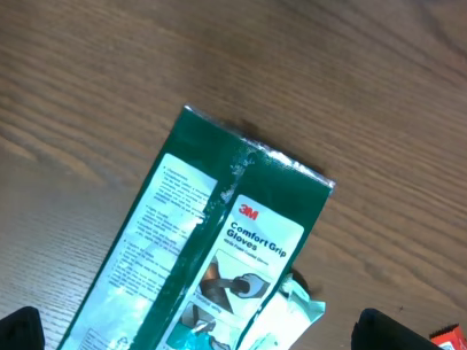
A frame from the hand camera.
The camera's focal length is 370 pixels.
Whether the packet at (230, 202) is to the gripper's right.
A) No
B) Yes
B
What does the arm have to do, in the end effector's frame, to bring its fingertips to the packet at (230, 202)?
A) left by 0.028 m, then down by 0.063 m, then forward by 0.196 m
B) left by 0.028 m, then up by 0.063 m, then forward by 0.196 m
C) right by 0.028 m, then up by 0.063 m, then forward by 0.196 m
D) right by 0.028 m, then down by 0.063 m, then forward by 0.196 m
D
